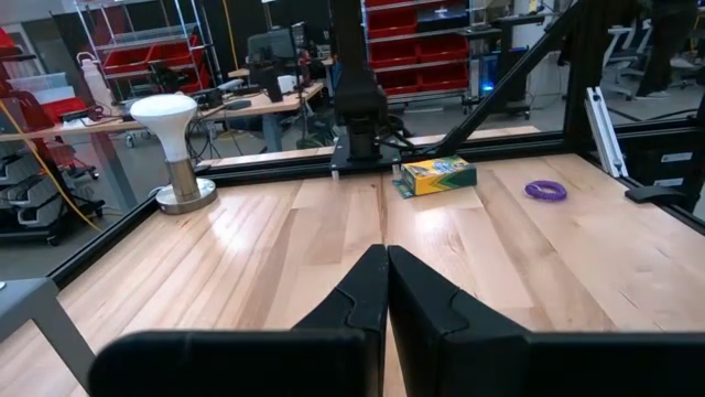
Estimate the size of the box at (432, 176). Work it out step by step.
Physical span ~ 10.8 cm
Endpoints: (403, 181), (475, 169)
Span in pixels = sqrt((475 - 403)**2 + (181 - 169)**2) = 73 px
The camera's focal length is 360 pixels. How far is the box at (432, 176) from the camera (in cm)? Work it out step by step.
Depth = focal length * physical span / span in pixels = 360 * 10.8 / 73 = 53.3 cm
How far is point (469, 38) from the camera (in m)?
3.434
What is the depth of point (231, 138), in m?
2.722
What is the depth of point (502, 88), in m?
0.578
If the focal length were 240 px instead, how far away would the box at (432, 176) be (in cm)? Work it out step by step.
Depth = focal length * physical span / span in pixels = 240 * 10.8 / 73 = 35.5 cm
